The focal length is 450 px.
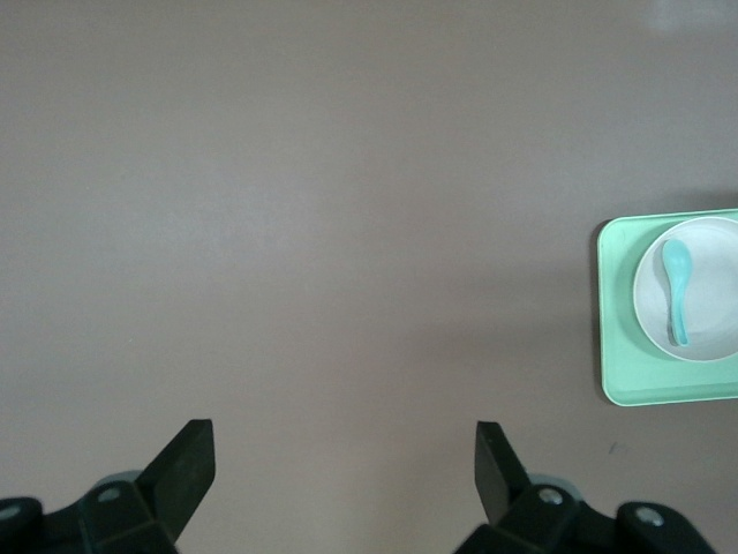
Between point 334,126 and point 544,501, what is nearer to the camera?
point 544,501

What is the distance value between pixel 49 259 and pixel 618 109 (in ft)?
2.669

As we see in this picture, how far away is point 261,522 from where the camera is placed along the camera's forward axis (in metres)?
0.645

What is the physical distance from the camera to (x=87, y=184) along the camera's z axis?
0.610 meters

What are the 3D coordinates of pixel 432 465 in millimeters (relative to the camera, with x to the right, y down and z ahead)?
(87, 264, 640)

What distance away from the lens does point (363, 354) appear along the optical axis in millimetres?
628

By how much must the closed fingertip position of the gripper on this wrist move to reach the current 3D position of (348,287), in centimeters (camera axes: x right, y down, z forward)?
(-2.3, -5.4, 45.7)

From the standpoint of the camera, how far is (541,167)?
0.611 meters

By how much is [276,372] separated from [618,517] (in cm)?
56.9

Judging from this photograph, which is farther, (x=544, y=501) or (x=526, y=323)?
(x=526, y=323)

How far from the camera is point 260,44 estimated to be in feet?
1.960

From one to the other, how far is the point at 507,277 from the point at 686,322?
25.5cm

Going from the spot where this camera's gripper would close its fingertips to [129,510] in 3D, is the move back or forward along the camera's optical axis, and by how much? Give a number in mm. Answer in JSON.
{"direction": "back", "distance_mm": 66}

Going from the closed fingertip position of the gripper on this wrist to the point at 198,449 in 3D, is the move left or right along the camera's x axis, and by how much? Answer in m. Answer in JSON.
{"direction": "left", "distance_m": 0.044}

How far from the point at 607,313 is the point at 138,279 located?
0.655m

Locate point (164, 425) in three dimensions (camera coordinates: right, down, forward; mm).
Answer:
(-297, 204, 634)

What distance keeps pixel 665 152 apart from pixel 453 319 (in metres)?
0.371

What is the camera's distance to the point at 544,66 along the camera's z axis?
0.602 metres

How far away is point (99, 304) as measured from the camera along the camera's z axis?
2.039ft

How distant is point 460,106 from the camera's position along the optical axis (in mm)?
605

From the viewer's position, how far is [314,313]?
623 mm

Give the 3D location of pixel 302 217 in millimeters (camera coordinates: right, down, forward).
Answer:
(-96, -88, 614)

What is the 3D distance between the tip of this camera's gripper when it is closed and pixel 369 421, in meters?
0.490

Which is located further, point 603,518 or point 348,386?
point 348,386

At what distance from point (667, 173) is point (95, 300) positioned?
0.815 m
